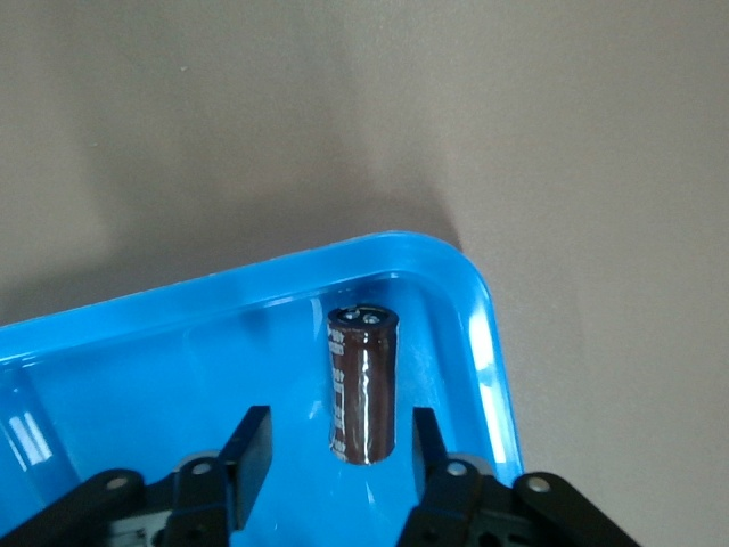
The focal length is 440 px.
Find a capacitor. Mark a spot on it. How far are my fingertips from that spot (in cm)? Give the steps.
Where the fingertips would meet: pixel (340, 445), depth ≈ 16.4 cm
Capacitor: pixel (362, 382), depth ≈ 17.2 cm
Forward = object depth − fingertip depth = 17.2 − 16.4 = 0.8 cm
Right of the fingertips ≈ 0.8 cm
Down from the fingertips ≈ -2.2 cm
Distance = √(forward² + right² + down²) = √(0.8² + 0.8² + (-2.2)²) = 2.5 cm
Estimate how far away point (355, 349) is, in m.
0.169
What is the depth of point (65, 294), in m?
0.199
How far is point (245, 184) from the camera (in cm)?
18.4
